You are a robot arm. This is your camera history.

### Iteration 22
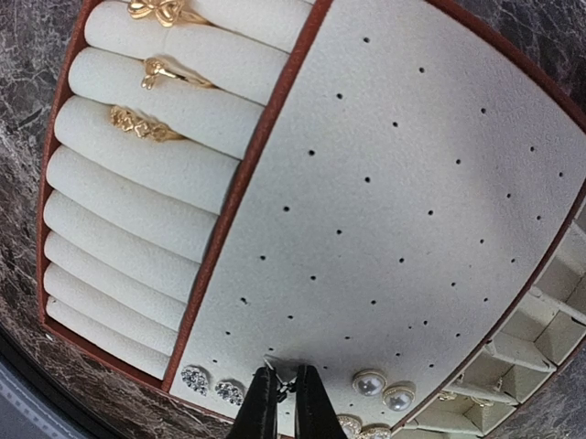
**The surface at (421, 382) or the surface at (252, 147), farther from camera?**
The surface at (421, 382)

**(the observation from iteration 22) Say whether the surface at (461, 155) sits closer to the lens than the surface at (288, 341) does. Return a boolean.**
True


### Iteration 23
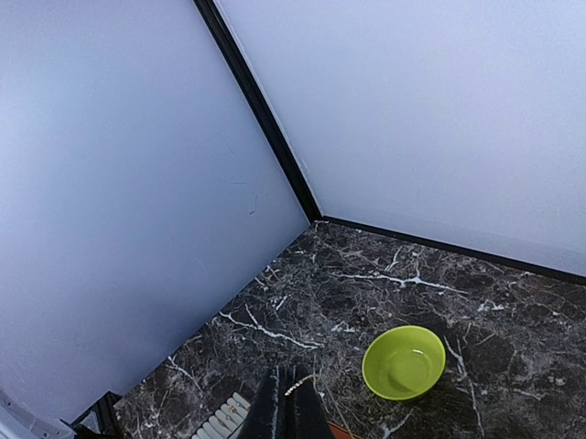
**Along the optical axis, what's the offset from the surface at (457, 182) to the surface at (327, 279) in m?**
~0.161m

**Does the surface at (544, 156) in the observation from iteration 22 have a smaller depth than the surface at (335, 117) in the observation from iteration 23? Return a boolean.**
True

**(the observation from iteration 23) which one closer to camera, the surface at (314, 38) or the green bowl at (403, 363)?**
The green bowl at (403, 363)

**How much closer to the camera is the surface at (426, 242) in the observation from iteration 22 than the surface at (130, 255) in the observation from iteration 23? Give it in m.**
0.538m

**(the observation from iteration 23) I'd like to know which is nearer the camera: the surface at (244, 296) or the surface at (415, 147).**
The surface at (415, 147)

